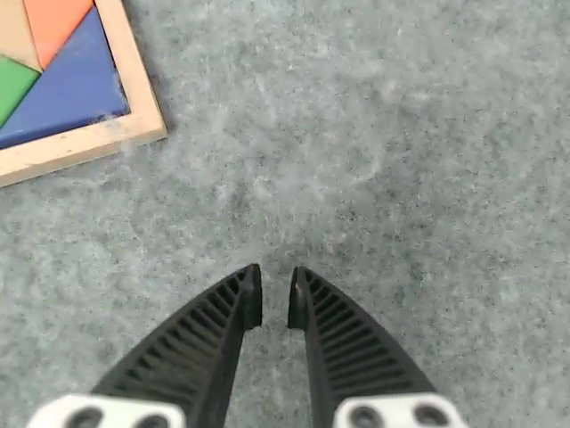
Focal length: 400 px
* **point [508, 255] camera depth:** 16.0 centimetres.
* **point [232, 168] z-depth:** 16.1 centimetres.
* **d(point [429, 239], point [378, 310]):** 3.5 centimetres.
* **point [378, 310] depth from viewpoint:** 15.1 centimetres.
